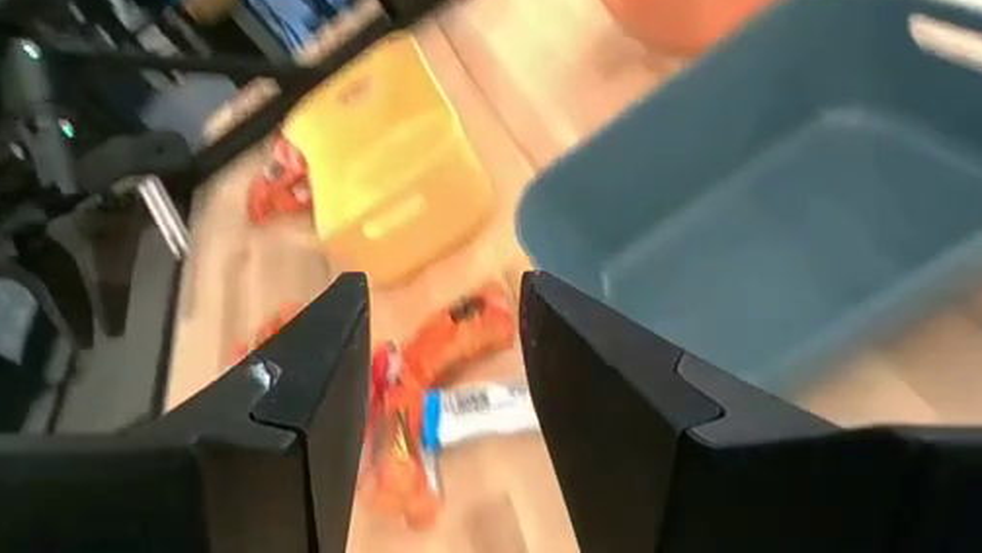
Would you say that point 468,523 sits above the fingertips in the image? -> No.
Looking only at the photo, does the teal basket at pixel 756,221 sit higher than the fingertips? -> Yes.
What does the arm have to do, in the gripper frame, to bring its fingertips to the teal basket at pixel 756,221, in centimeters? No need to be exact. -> right by 17, down by 7, forward by 21
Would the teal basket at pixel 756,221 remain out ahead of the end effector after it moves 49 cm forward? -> No.
